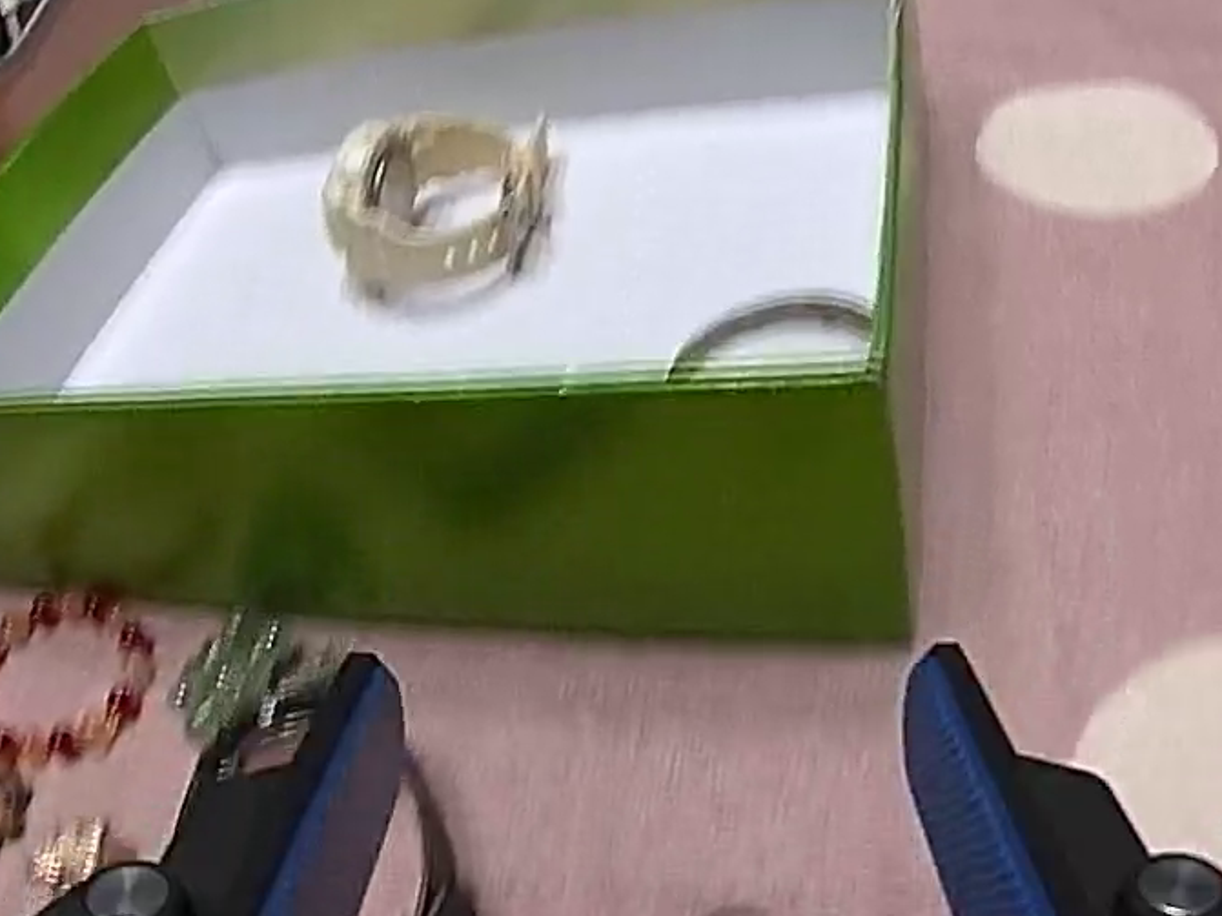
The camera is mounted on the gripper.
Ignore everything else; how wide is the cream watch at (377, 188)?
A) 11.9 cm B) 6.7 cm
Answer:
B
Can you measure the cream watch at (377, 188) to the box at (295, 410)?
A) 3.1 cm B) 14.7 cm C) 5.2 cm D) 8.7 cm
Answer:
B
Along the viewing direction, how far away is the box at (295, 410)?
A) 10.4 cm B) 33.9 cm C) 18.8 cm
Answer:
C
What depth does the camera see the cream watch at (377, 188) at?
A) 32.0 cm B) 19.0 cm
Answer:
A
